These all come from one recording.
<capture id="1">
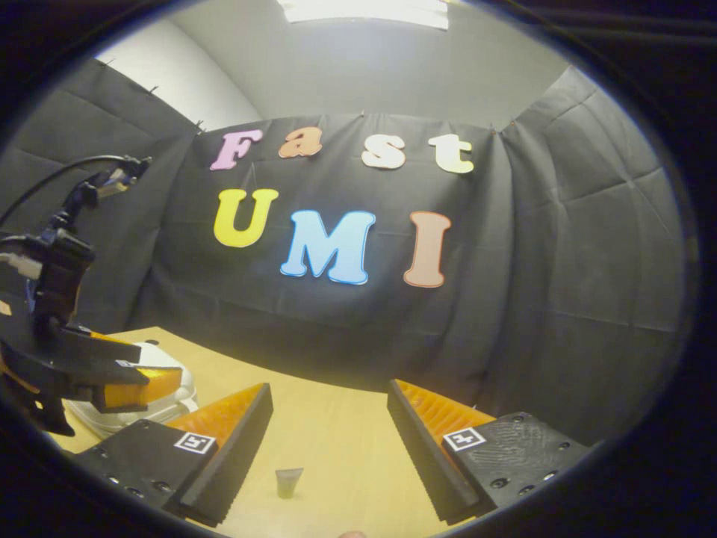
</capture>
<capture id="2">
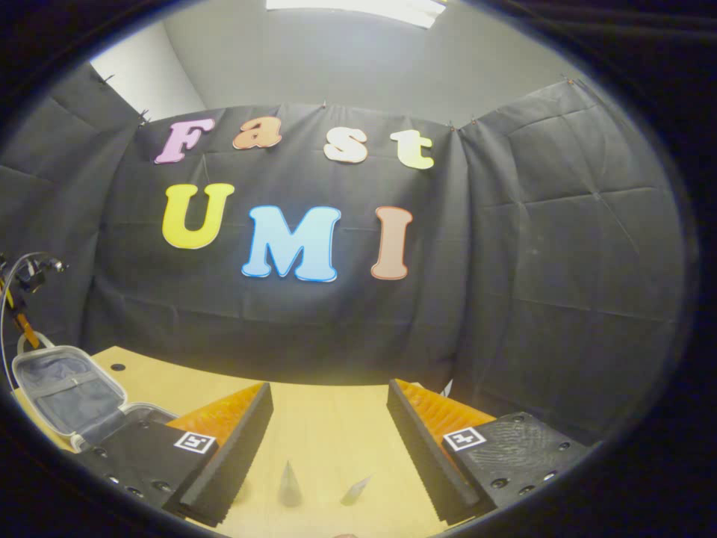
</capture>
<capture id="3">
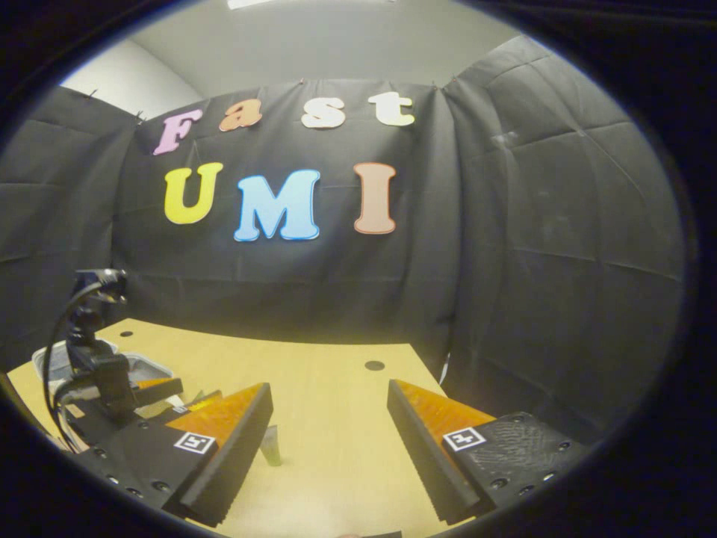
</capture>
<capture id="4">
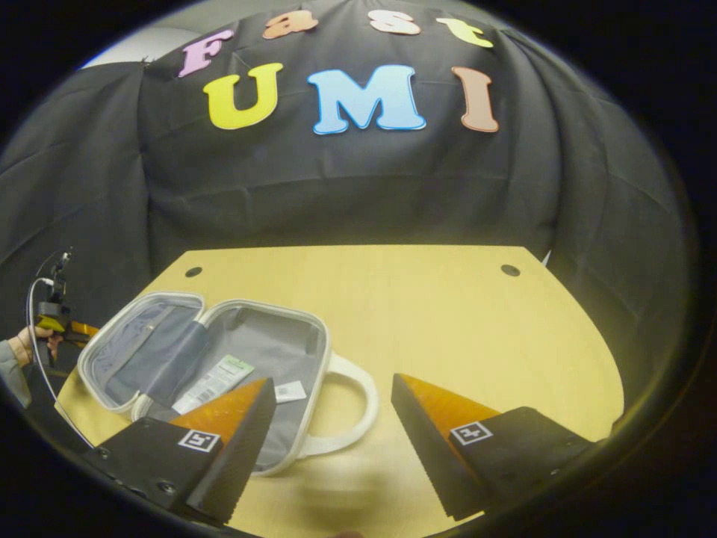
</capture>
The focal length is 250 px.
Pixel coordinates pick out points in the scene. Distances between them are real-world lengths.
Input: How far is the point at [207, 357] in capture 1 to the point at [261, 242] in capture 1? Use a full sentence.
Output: A string stretched from the point at [207, 357] in capture 1 to the point at [261, 242] in capture 1 would measure 55.3cm.
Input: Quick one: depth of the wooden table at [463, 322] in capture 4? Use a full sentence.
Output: The wooden table at [463, 322] in capture 4 sits 40.2cm from the camera.
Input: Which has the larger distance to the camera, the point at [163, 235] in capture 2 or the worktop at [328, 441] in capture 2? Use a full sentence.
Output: Of the point at [163, 235] in capture 2 and the worktop at [328, 441] in capture 2, the more distant from the viewpoint is the point at [163, 235] in capture 2.
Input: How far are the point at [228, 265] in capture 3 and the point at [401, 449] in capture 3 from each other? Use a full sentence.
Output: The distance separating the point at [228, 265] in capture 3 and the point at [401, 449] in capture 3 is roughly 86.8cm.
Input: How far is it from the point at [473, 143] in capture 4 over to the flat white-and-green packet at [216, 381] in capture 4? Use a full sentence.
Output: As the crow flies, the point at [473, 143] in capture 4 to the flat white-and-green packet at [216, 381] in capture 4 is 93.7cm.
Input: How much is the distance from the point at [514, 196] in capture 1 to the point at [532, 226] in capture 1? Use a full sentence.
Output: The distance of the point at [514, 196] in capture 1 from the point at [532, 226] in capture 1 is about 21.9cm.
